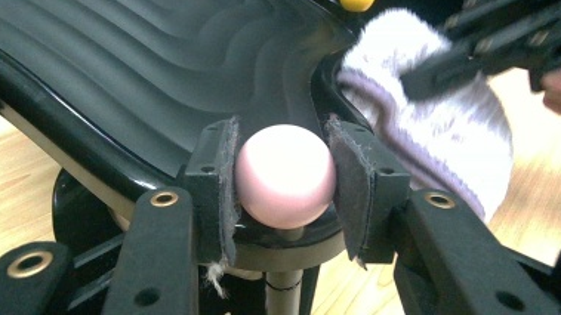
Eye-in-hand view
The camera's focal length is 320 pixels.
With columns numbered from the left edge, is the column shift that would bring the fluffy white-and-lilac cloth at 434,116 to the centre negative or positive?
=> Negative
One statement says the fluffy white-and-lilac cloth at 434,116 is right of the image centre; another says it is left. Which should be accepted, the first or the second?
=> The first
